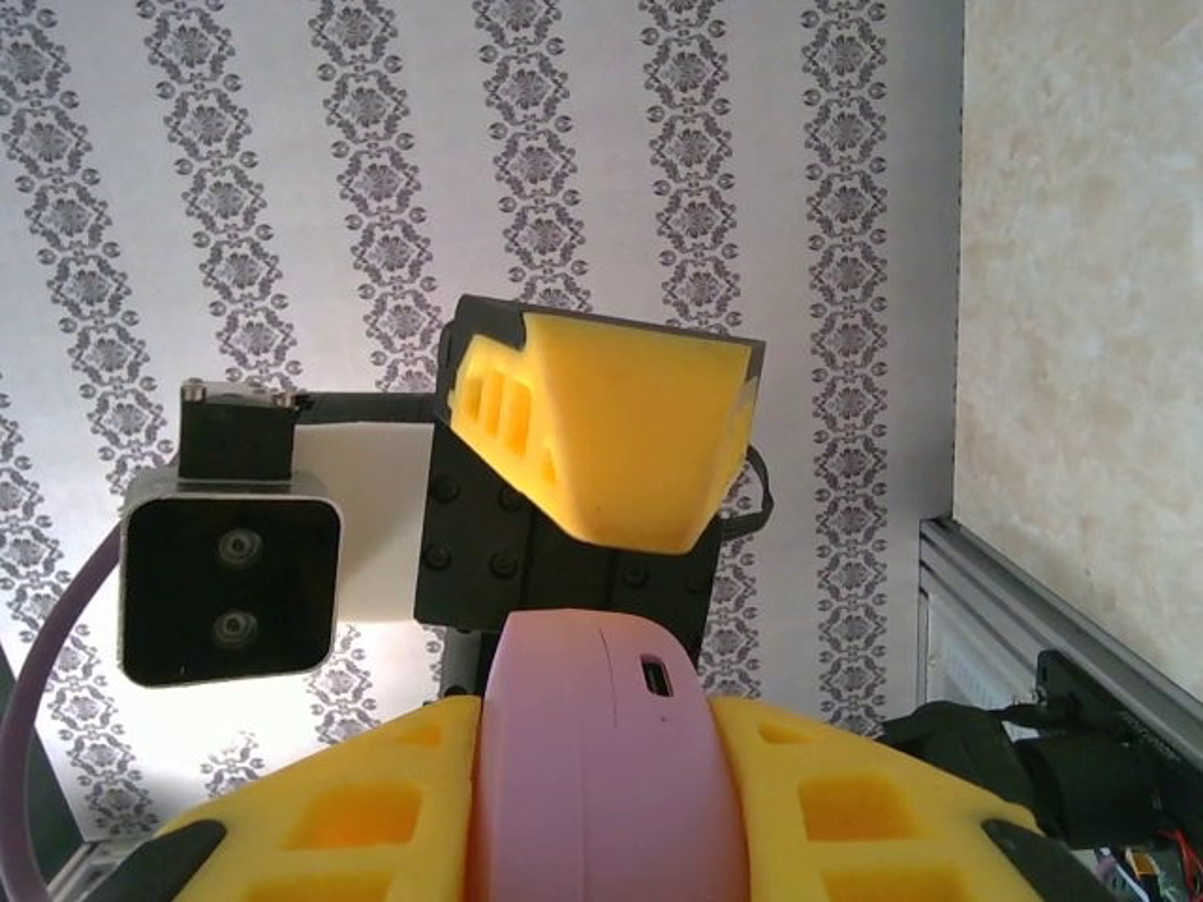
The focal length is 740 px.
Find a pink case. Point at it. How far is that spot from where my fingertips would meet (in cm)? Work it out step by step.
Where the fingertips would meet: at (606, 738), depth ≈ 9.3 cm
Pink case: at (608, 803), depth ≈ 6.8 cm
Forward = object depth − fingertip depth = 6.8 − 9.3 = -2.5 cm
Right of the fingertips ≈ 0.0 cm
Down from the fingertips ≈ -0.4 cm
Total distance = √(forward² + right² + down²) = √((-2.5)² + 0.0² + (-0.4)²) = 2.5 cm
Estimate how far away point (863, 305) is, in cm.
67.3
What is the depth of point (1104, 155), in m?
0.417
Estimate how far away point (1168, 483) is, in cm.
39.6
